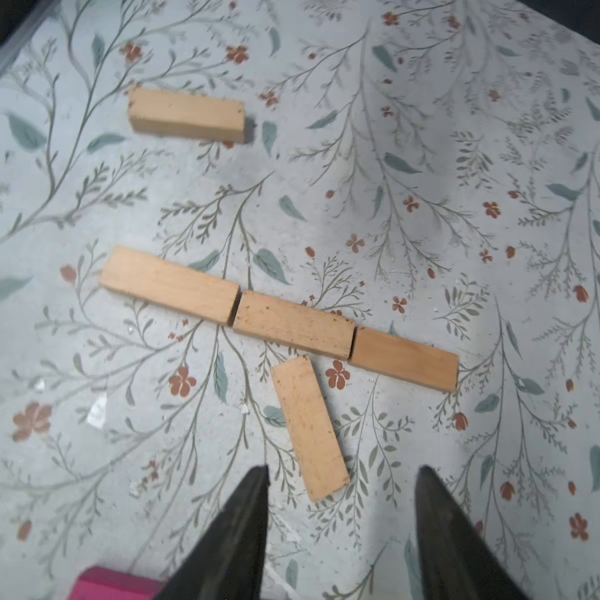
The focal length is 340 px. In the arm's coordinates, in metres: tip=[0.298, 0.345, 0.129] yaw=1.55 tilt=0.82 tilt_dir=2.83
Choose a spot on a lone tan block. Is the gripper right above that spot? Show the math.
Lone tan block: at (186, 115)
Going straight down, the gripper lands at: (291, 447)
Gap right in the image ≈ -0.084 m
Gap up in the image ≈ 0.205 m
Image right, in the arm's axes = (cos(yaw), sin(yaw)) = (cos(1.55), sin(1.55)) = (0.021, 1.000)
Image up, in the arm's axes = (-sin(yaw), cos(yaw)) = (-1.000, 0.021)
Move = gap right × image right + gap up × image up = -0.084 × (0.021, 1.000) + 0.205 × (-1.000, 0.021) = (-0.207, -0.080) m
Goal = tip + move = (0.298, 0.345) + (-0.207, -0.080) = (0.091, 0.265) m
Length of the move = √((-0.207)² + (-0.080)²) = 0.222 m
Lined up (within 0.02 m)? 0.222 ≥ 0.02, so no
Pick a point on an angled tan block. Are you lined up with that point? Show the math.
Angled tan block: at (309, 429)
Going straight down, the gripper lands at: (291, 447)
Gap right in the image ≈ 0.011 m
Gap up in the image ≈ 0.009 m
Image right, in the arm's axes = (cos(yaw), sin(yaw)) = (cos(1.55), sin(1.55)) = (0.021, 1.000)
Image up, in the arm's axes = (-sin(yaw), cos(yaw)) = (-1.000, 0.021)
Move = gap right × image right + gap up × image up = 0.011 × (0.021, 1.000) + 0.009 × (-1.000, 0.021) = (-0.009, 0.011) m
Goal = tip + move = (0.298, 0.345) + (-0.009, 0.011) = (0.289, 0.356) m
Length of the move = √((-0.009)² + 0.011²) = 0.014 m
Lined up (within 0.02 m)? 0.014 < 0.02, so yes
